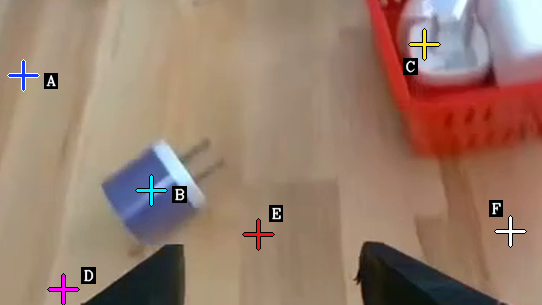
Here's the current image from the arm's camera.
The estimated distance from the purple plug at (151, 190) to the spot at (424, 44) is 12.7 cm.
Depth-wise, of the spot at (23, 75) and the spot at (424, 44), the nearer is the spot at (424, 44).
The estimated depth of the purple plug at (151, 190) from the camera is 20.3 cm.
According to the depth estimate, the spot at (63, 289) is 21.8 cm from the camera.
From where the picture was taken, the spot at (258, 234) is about 21.7 cm away.
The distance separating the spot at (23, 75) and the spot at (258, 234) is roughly 18.3 cm.
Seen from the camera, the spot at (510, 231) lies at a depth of 20.2 cm.
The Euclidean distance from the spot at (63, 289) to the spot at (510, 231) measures 19.5 cm.
